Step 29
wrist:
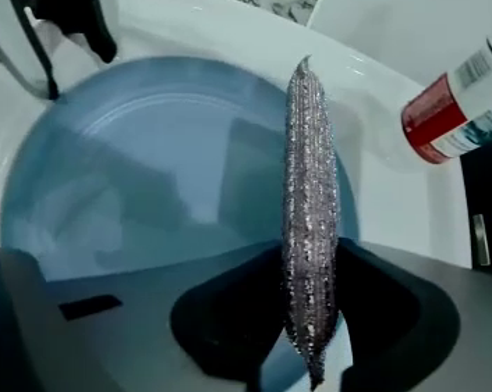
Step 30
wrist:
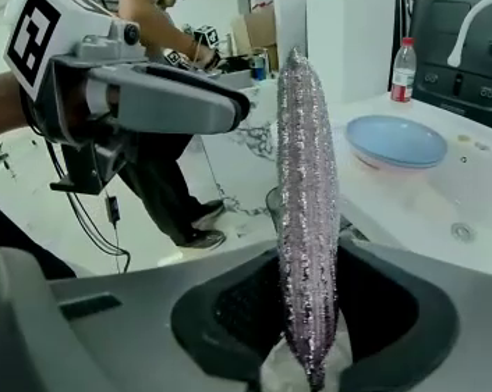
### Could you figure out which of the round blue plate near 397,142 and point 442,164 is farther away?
The round blue plate near 397,142.

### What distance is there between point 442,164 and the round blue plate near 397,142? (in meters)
0.128 m.

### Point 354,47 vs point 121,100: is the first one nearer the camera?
No.

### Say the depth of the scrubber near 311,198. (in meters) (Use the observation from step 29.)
0.083 m.

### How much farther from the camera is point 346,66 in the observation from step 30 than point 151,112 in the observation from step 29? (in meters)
0.334 m.

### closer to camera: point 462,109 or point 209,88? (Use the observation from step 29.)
Point 462,109.

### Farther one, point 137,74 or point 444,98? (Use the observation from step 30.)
Point 444,98.

